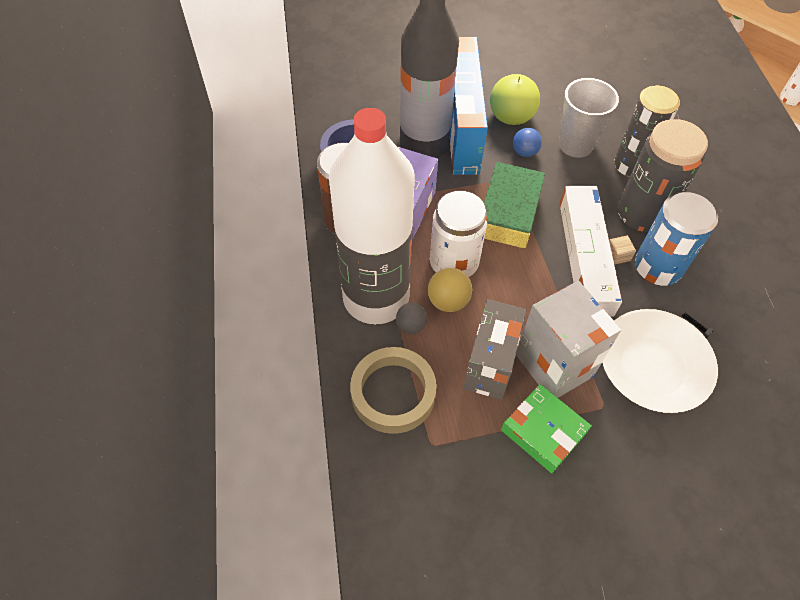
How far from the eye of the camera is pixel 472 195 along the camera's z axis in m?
0.84

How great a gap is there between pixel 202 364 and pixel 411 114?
72.8 centimetres

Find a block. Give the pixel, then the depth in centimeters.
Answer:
[622, 249], 91.2 centimeters

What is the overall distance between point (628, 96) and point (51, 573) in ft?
3.36

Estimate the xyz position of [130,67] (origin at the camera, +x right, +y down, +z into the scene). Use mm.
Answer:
(-445, -384, 1124)

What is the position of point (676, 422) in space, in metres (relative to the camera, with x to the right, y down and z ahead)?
(0.331, 0.146, 0.813)

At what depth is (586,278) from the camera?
87.4 cm

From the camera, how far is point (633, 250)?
2.993ft

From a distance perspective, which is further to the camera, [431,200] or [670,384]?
[431,200]

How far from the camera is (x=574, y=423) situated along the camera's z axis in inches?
30.72

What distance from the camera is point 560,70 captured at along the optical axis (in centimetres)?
113.5

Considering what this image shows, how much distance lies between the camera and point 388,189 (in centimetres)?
67.0

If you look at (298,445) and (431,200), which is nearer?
(431,200)

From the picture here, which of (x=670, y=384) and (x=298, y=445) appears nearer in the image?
(x=670, y=384)

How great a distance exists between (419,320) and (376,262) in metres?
0.12

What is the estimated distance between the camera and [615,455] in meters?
0.79

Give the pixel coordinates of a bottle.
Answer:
[373,220]

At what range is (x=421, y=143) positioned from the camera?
39.27 inches

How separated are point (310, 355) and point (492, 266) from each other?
724mm
